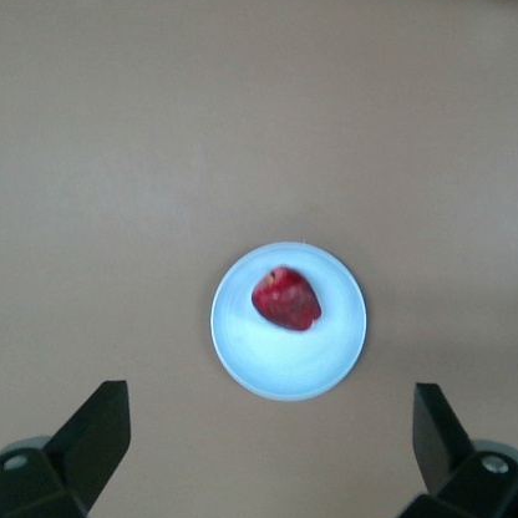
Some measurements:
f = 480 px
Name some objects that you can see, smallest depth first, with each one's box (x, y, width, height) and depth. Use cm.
red apple: [252, 265, 69, 66]; 57.7 cm
light blue plate: [210, 243, 156, 158]; 64.1 cm

